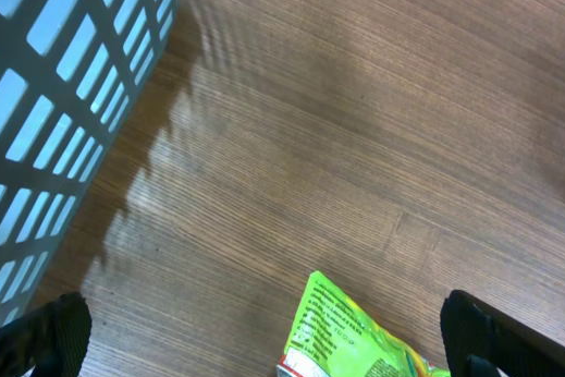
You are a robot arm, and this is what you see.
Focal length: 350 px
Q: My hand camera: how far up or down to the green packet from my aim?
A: 14.1 cm down
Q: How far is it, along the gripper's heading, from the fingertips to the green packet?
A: approximately 10.4 cm
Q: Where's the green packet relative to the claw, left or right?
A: right
